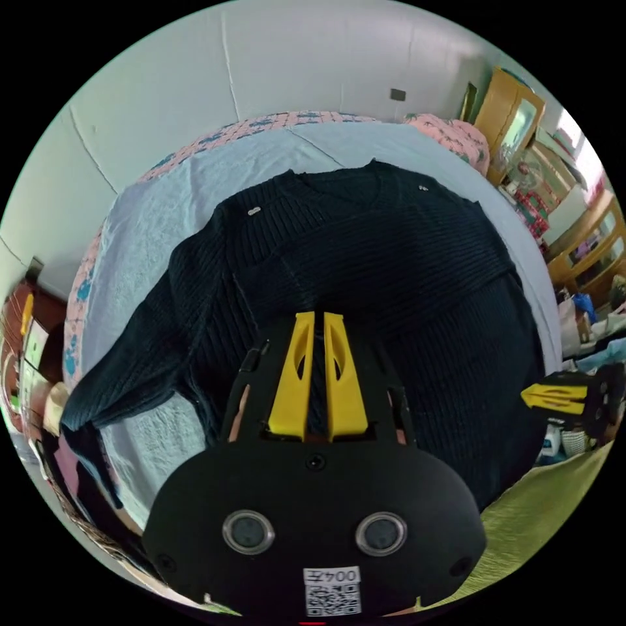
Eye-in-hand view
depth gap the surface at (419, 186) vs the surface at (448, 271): 7 cm
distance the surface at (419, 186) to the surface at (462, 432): 41 cm
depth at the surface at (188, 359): 16 cm
